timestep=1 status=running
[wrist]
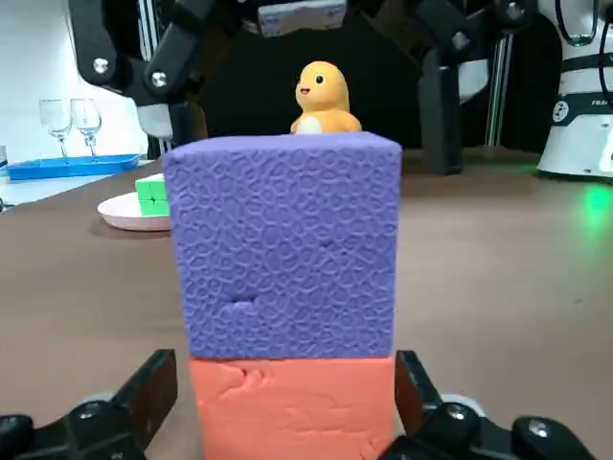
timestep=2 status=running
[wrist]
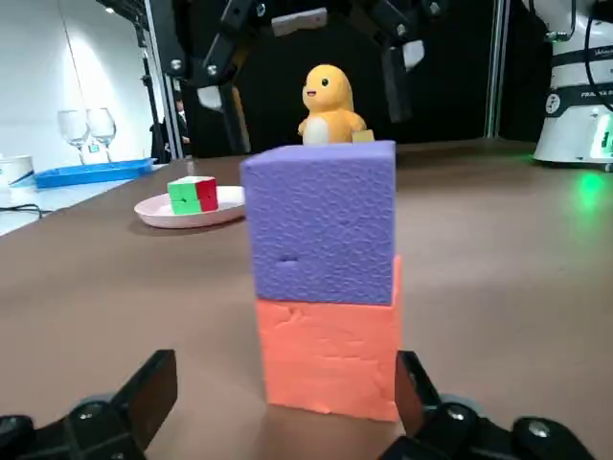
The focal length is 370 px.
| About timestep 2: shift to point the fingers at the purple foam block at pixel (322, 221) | right: 14 mm / up: 57 mm |
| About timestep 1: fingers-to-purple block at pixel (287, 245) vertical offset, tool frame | up: 55 mm |
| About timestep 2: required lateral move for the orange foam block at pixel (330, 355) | right |
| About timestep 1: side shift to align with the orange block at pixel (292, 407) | right: 4 mm |
